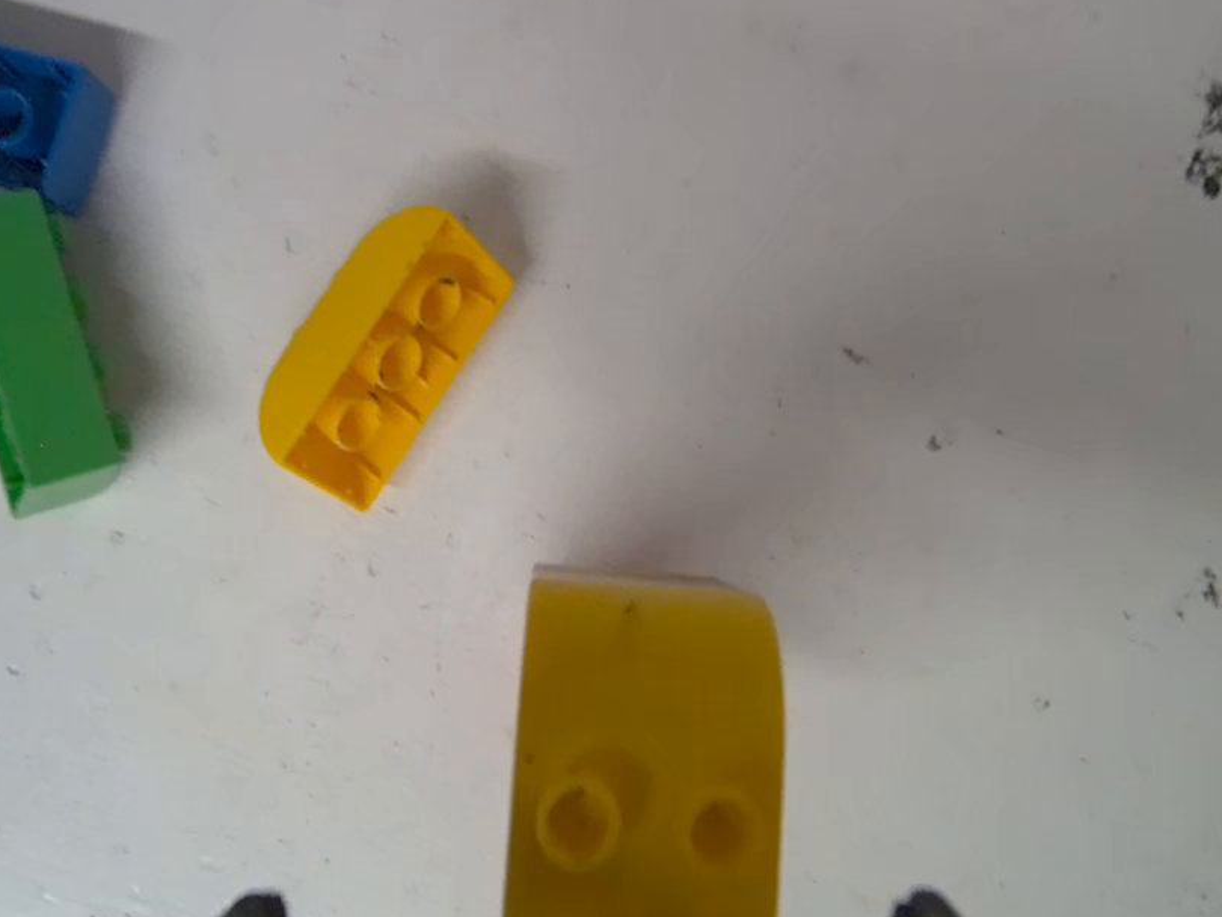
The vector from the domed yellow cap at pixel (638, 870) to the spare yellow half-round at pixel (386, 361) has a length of 14.6 centimetres.
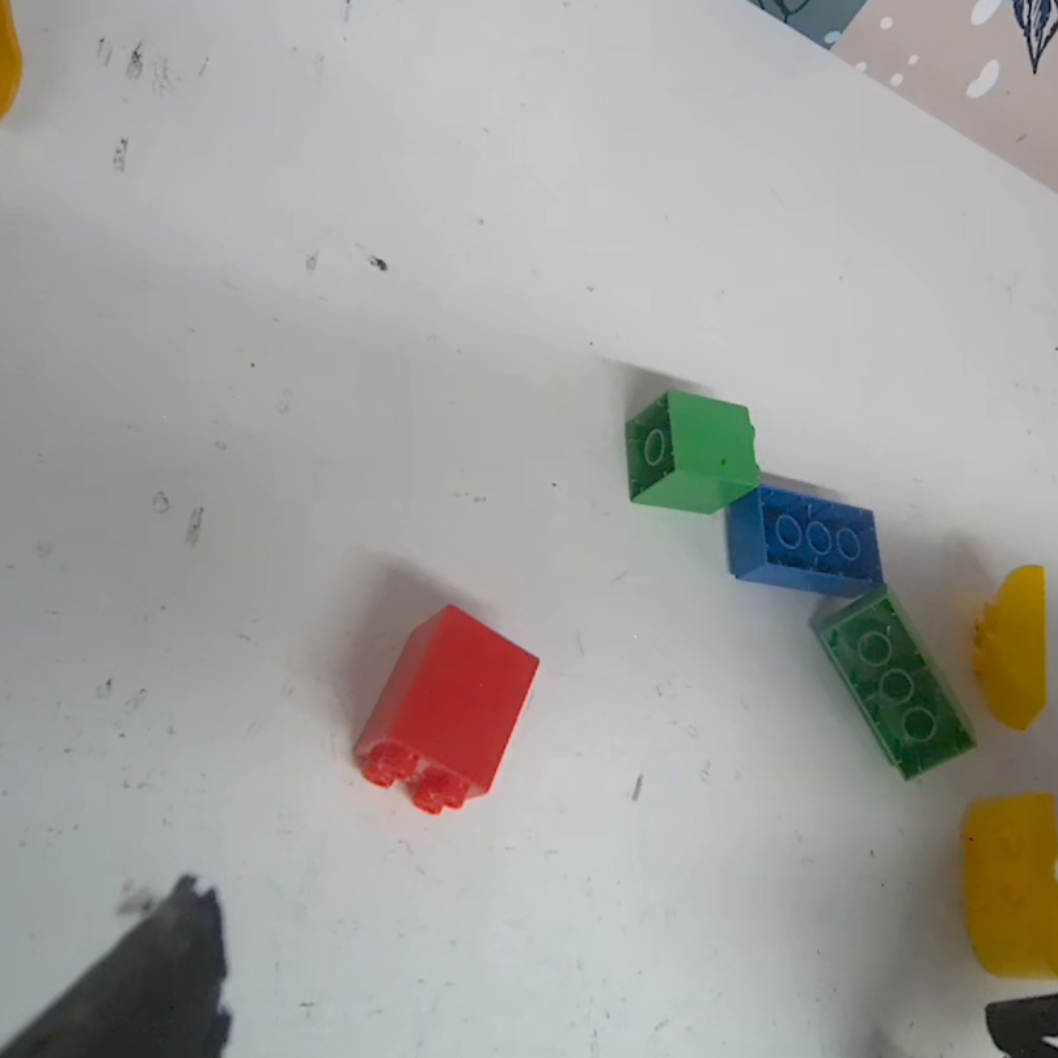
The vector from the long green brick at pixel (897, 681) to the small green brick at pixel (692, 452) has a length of 12.2 centimetres.
